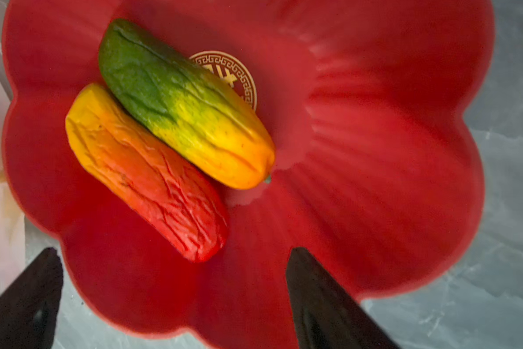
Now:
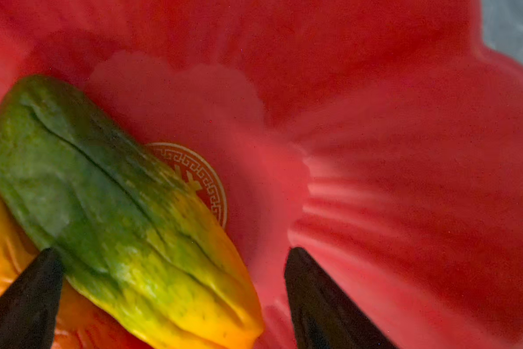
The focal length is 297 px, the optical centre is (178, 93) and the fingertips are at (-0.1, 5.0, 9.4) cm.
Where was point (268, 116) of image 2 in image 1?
[275, 19]
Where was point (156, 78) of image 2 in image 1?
[197, 7]
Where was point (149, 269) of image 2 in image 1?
[189, 103]
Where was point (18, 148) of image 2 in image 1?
[114, 52]
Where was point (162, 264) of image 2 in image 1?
[196, 100]
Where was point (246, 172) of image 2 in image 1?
[268, 64]
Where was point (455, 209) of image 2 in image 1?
[400, 44]
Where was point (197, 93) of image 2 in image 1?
[225, 12]
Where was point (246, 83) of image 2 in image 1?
[254, 0]
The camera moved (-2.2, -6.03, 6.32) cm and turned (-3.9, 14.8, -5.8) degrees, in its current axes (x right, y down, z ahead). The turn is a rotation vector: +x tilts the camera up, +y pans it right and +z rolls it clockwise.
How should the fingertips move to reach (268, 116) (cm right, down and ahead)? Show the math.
Same point in image 1: (275, 19)
Lens distortion: small
Corrected for the turn = (275, 19) rotated by (3.9, -14.8, 5.8) degrees = (204, 8)
Disparity in y = 8 - 116 = -108 px
Pixels from centre = 8 - 93 = -85 px
Depth = (focal length * move down - pixels from centre * move ahead) / disparity = (297 * (-6.03) - (-85) * 6.32) / (-108) = (-1790.91 - (-537.2)) / (-108) = -1253.71 / (-108) = 11.6 cm
Right of the camera = (x - centre x) * depth / focal length = (268 - 178) * 11.6 / 297 = 3.5 cm
Down from the camera = (y - centre y) * depth / focal length = (116 - 93) * 11.6 / 297 = 0.9 cm
From the fingertips = (right, down, depth) - fingertips = (3.5, 0.9, 11.6) - (-0.1, 5.0, 9.4) = (3.6, -4.1, 2.2) cm
Between the fingers? no
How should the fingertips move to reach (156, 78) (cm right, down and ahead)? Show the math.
Same point in image 1: (197, 7)
Lens distortion: small, but non-square pixels can throw off triangulation
Estimated depth ≈ 12.8 cm
Right of the camera = (x - centre x) * depth / focal length = (156 - 178) * 12.8 / 297 = -0.9 cm
Down from the camera = (y - centre y) * depth / focal length = (78 - 93) * 12.8 / 297 = -0.6 cm
From the fingertips = (right, down, depth) - fingertips = (-0.9, -0.6, 12.8) - (-0.1, 5.0, 9.4) = (-0.8, -5.6, 3.4) cm
Between the fingers? no
